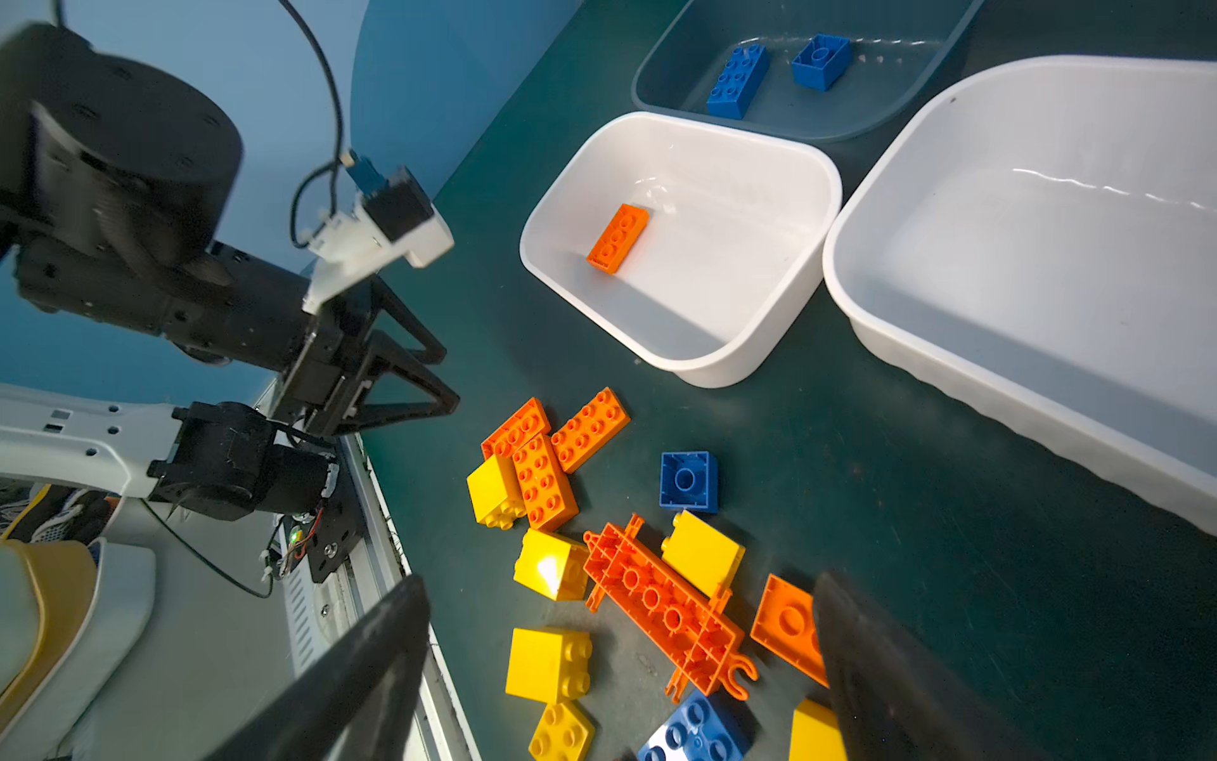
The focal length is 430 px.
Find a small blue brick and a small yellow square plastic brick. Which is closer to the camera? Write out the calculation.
Small blue brick: pixel (745, 70), depth ~ 39.3 cm
Small yellow square plastic brick: pixel (547, 669), depth ~ 25.3 cm
Compare the depths: 25.3 < 39.3
Closer to the camera: small yellow square plastic brick
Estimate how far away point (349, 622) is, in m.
0.390
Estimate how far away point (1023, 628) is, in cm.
18.7
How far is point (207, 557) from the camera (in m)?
0.563
